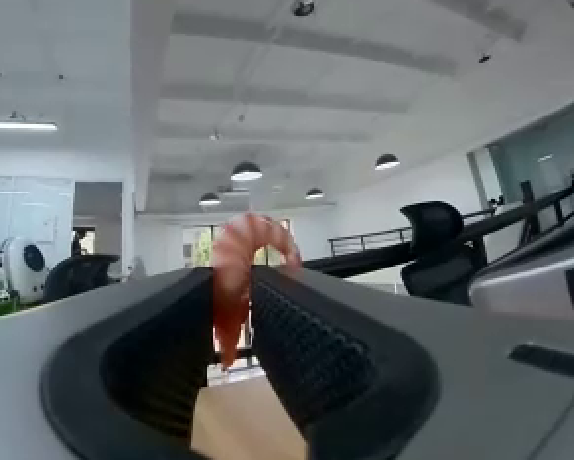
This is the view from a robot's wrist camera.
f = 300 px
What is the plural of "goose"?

Geese

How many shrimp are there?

There is one shrimp.

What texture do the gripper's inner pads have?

Bumpy, grid-like ridges

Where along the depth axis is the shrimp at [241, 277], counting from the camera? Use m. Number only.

0.12

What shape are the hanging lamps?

Domes

